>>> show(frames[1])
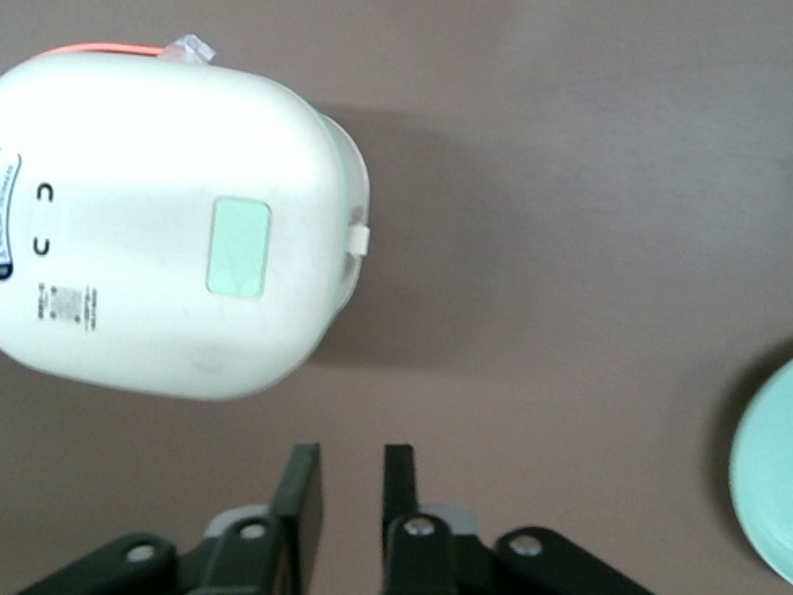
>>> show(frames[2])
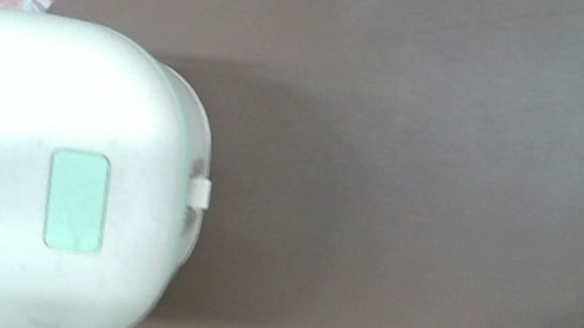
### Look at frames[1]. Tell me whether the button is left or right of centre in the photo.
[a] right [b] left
[b]

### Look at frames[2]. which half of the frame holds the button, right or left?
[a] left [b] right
[a]

